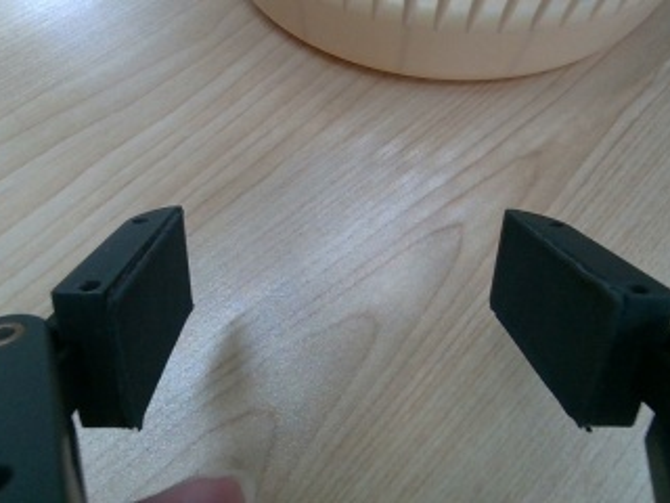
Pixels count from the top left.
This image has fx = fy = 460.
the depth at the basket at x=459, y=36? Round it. 14 cm
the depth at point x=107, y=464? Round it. 11 cm
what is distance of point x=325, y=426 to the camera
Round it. 11 cm
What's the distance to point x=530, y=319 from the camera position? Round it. 9 cm
